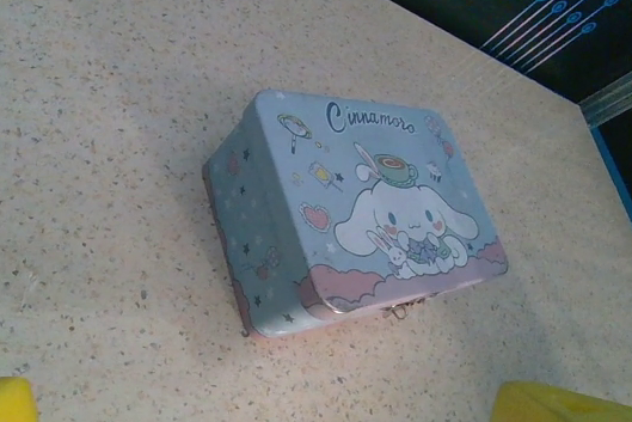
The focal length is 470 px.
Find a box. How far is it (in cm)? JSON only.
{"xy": [349, 212], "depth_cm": 25.1}
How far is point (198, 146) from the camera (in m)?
0.315
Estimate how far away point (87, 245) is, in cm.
24.9
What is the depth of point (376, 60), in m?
0.484
